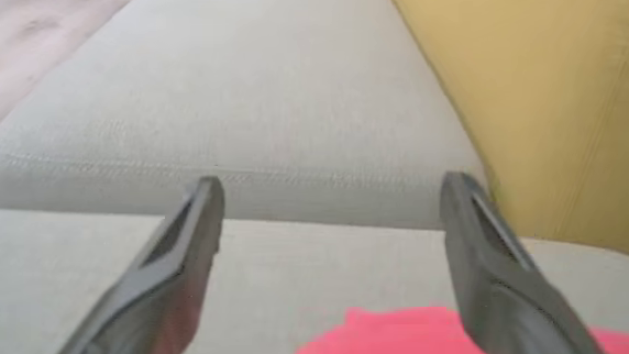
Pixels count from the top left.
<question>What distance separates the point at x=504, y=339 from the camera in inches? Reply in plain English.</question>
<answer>Around 3.0 inches.</answer>
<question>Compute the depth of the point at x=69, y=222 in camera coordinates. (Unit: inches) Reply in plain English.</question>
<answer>15.9 inches or so.</answer>
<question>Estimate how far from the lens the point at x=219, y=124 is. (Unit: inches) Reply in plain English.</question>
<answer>The point at x=219, y=124 sits about 22.8 inches away.</answer>
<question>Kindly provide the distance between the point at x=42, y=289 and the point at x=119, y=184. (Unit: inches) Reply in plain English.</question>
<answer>8.7 inches or so.</answer>
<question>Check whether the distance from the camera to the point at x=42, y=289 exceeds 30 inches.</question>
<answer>no</answer>
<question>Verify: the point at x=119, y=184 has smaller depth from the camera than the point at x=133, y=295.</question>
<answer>no</answer>
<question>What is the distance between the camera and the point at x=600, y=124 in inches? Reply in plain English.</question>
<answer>Looks like 19.4 inches.</answer>
